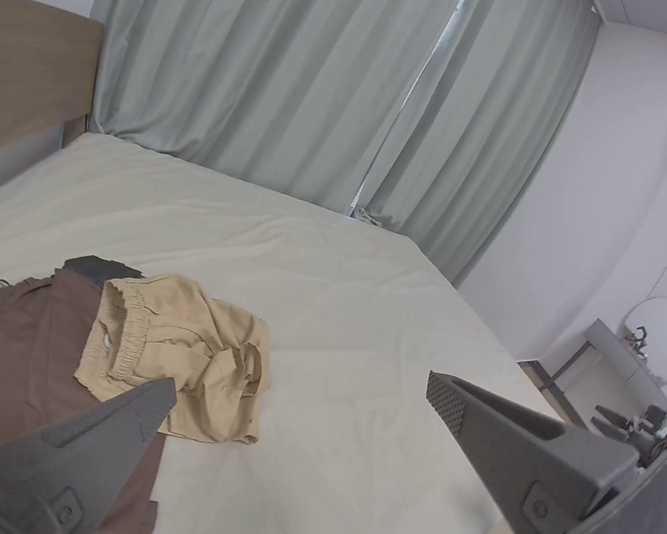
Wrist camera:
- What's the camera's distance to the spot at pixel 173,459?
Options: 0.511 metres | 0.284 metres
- 0.284 metres
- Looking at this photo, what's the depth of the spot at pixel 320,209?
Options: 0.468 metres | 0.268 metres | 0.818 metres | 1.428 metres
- 1.428 metres
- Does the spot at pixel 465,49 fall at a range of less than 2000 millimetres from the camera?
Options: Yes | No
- Yes
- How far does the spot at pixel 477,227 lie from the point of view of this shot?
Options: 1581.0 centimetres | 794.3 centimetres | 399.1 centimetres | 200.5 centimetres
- 200.5 centimetres
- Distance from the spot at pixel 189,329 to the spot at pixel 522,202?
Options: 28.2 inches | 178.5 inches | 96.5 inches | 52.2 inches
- 96.5 inches
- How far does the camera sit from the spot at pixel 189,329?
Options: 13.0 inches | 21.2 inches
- 13.0 inches
